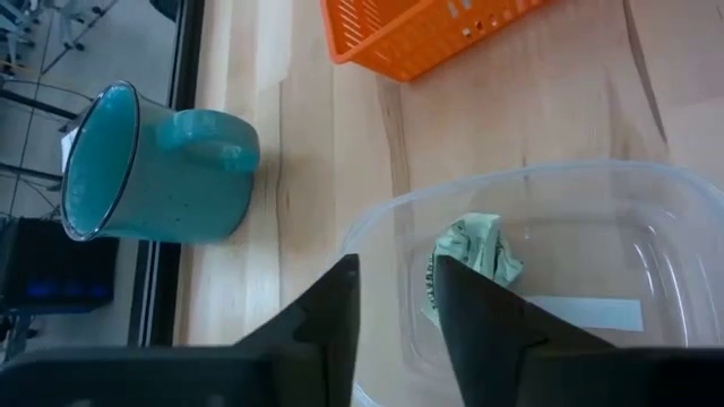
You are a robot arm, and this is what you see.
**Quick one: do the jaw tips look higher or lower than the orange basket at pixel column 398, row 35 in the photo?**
lower

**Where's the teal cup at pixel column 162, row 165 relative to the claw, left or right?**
left

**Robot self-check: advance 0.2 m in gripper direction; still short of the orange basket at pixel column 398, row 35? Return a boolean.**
false

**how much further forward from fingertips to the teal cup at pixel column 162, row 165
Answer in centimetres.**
13 cm

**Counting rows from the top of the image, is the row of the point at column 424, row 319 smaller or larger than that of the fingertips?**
larger

